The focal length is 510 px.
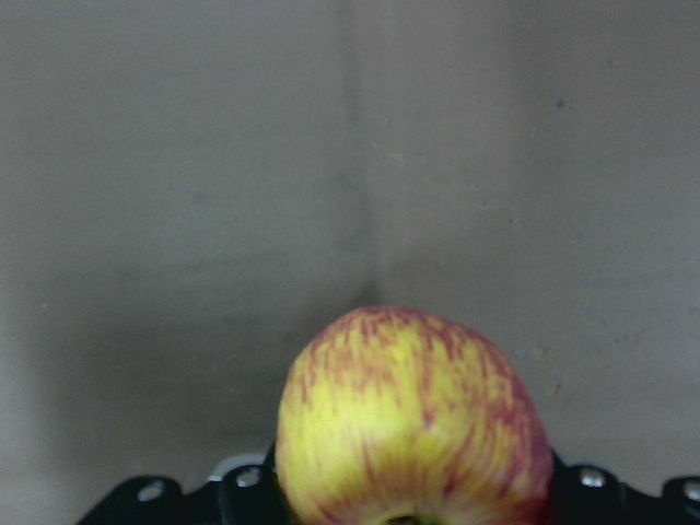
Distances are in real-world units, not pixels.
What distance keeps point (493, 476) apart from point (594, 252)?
0.269 feet

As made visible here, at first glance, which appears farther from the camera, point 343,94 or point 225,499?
point 343,94

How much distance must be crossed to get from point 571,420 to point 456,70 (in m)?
0.114

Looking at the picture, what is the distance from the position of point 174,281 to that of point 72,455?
69 mm

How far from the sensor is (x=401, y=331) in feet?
0.367

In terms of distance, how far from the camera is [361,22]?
0.138 meters

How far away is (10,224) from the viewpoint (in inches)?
5.88

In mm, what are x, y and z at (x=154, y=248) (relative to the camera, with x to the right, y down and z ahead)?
(-60, -4, 150)

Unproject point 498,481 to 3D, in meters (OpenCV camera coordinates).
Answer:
(0.027, 0.043, 0.100)

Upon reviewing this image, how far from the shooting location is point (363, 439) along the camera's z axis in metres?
0.098

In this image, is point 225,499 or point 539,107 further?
point 539,107

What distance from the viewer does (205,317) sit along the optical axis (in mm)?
155

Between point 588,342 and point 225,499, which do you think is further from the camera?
point 588,342

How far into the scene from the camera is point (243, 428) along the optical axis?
162 millimetres

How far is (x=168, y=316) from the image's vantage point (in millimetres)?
155

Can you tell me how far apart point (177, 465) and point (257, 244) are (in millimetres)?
78

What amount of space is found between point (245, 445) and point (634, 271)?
13.2 cm

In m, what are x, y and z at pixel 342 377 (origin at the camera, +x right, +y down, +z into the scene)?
(-0.004, 0.024, 0.106)

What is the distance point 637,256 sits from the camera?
15.3 centimetres

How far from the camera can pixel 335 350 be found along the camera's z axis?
0.113m

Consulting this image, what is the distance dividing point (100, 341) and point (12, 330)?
0.088 ft
